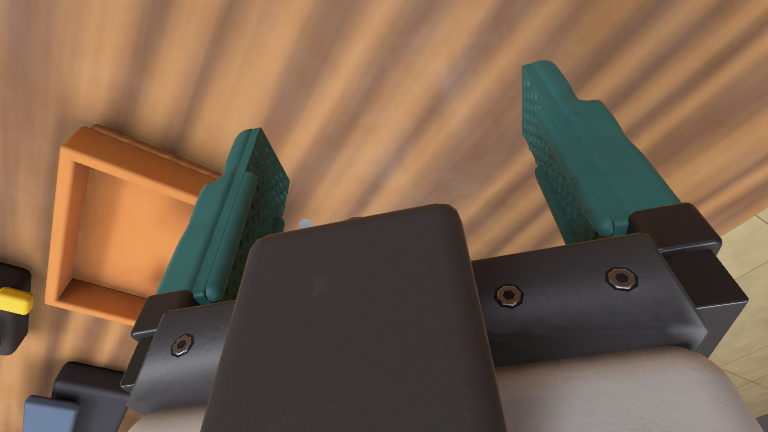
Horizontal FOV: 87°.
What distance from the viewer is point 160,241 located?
14.62 inches

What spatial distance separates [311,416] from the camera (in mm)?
40

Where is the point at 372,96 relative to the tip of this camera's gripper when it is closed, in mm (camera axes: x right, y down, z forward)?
(-12, -53, 137)

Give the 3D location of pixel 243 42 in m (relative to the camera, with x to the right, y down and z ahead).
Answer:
(-0.091, -0.113, 0.264)

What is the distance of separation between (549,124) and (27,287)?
1.646 ft

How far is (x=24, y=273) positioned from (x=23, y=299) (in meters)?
0.044

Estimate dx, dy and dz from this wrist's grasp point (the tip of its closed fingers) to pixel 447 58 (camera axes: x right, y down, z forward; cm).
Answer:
(3.9, -7.4, 12.1)

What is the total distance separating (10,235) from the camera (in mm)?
371

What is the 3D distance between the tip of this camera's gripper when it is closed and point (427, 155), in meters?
0.176

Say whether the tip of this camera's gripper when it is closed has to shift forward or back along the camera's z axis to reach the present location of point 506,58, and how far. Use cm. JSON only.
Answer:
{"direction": "forward", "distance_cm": 12.2}

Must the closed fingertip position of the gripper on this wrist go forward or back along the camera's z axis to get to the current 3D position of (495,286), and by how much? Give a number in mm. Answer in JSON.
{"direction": "back", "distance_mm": 85}

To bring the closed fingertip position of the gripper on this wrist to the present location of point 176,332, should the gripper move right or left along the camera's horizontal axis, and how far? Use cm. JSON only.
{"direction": "left", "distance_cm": 4.4}

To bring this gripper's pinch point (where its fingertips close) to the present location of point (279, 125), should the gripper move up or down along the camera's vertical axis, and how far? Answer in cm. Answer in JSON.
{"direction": "up", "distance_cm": 3.5}

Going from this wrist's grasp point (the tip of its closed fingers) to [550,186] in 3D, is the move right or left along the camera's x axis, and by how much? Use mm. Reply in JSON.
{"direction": "right", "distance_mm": 48}

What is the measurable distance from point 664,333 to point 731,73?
33.2cm

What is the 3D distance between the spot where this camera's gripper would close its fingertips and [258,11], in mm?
158

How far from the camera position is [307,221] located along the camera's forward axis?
6.2 centimetres

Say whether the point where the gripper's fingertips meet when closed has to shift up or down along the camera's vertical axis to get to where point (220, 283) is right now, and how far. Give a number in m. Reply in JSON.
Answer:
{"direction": "down", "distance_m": 0.050}

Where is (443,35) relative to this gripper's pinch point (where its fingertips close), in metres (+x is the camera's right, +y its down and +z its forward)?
(0.035, -0.085, 0.111)

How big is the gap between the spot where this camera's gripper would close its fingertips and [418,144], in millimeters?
169
